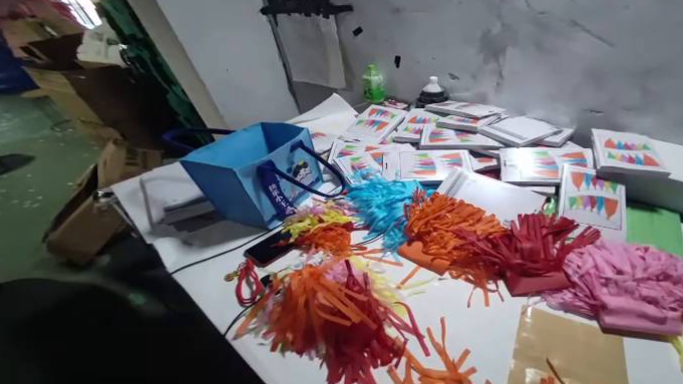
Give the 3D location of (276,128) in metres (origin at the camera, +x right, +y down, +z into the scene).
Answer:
(-0.167, -0.232, 0.904)

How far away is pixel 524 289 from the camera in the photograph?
1.920 ft

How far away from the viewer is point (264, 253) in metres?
0.79

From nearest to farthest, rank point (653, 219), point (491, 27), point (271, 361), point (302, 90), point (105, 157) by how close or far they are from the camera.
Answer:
point (271, 361), point (653, 219), point (491, 27), point (302, 90), point (105, 157)

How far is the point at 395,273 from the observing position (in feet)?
2.21

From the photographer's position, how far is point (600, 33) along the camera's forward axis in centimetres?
67.2

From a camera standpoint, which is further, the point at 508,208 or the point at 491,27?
the point at 491,27

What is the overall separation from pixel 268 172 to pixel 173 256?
32.2 cm

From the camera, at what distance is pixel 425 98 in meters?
1.17

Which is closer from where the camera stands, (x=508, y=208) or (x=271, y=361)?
(x=271, y=361)

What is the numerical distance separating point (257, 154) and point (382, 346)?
2.097 ft

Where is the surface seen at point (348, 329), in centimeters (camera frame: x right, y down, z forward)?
(1.7, 28.9, 54.3)

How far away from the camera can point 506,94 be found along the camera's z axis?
100.8cm

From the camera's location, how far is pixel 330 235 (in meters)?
0.74

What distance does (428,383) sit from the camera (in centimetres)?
49.8

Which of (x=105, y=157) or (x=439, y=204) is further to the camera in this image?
(x=105, y=157)

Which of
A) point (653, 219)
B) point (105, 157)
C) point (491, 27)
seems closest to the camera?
point (653, 219)

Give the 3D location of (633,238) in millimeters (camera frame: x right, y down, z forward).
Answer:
(696, 153, 643)

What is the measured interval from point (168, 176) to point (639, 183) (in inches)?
51.86

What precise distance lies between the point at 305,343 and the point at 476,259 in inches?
14.49

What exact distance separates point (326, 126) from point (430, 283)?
2.793 ft

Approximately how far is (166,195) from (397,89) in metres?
1.02

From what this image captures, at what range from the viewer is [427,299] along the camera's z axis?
2.031ft
